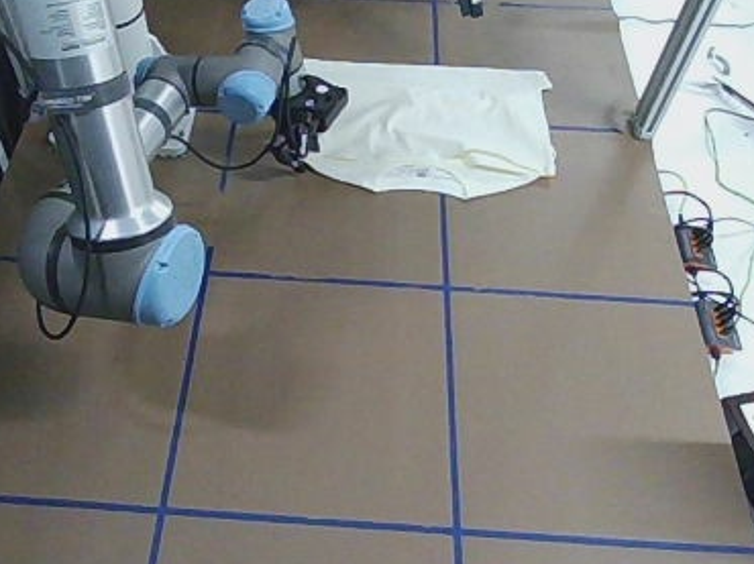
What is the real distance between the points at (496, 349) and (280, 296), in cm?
35.2
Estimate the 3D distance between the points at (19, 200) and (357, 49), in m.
0.753
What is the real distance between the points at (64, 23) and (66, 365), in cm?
61.0
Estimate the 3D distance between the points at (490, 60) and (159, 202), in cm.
101.6
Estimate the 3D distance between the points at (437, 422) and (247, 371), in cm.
29.2
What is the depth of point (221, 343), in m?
1.175
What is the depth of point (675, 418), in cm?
109.9
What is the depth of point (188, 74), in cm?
110.0
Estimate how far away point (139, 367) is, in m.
1.152
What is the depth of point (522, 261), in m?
1.268
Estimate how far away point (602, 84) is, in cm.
152.7
